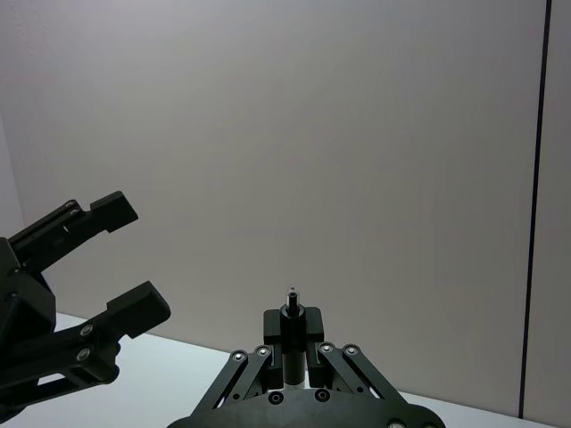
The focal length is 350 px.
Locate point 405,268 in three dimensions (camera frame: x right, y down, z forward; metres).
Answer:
(0.158, 0.071, 0.455)

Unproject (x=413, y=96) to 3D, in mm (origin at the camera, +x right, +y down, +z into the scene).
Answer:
(152, -138, 409)

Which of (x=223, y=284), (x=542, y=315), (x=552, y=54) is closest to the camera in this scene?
(x=552, y=54)

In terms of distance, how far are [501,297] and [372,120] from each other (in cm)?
26.2

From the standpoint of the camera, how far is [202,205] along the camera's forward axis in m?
0.58

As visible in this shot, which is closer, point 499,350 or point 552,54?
point 552,54

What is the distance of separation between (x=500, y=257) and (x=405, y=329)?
0.504ft

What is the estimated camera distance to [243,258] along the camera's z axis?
1.861 feet

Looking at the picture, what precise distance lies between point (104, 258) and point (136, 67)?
0.39m

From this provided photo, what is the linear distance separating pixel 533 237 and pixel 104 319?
1.409ft

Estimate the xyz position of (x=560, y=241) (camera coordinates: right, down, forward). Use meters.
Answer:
(0.299, 0.029, 0.375)

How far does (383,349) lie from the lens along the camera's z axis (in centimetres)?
49.4

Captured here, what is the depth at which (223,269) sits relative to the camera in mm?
590

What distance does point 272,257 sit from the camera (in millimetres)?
542

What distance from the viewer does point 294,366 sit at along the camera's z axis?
148 mm

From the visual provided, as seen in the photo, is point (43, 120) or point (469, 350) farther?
point (43, 120)

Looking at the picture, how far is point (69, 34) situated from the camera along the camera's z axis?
63.3cm

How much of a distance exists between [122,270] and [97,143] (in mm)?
255

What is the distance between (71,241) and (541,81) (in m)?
0.44

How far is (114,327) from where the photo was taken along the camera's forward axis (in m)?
0.14

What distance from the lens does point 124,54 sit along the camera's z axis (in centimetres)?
58.7

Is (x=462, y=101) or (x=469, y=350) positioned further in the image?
(x=469, y=350)

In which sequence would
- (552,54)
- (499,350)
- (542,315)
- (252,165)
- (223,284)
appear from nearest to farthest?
1. (552,54)
2. (542,315)
3. (499,350)
4. (252,165)
5. (223,284)
